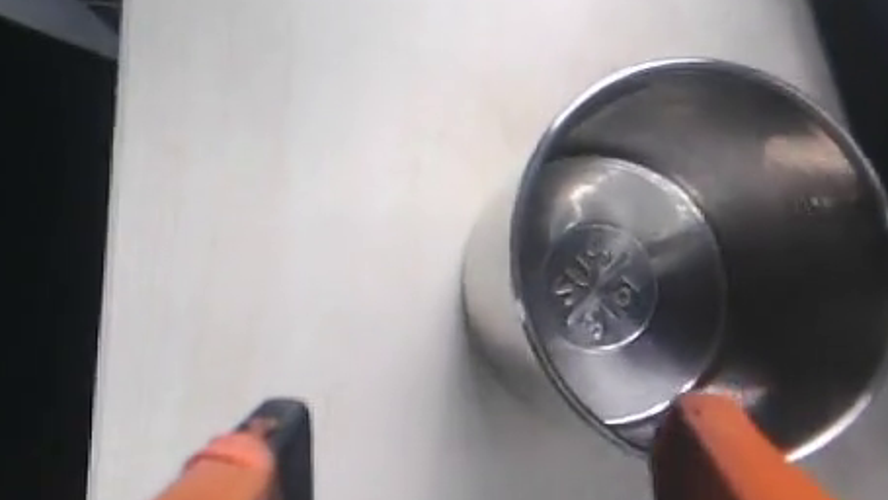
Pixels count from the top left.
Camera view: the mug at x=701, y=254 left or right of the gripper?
right

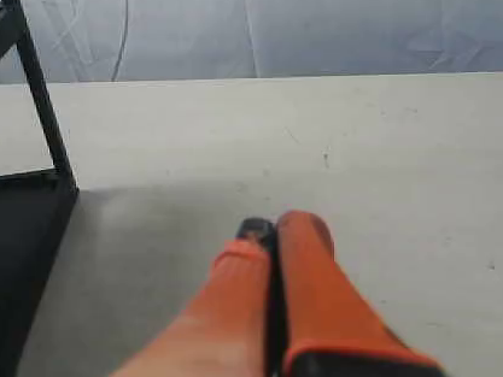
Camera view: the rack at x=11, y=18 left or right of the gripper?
left

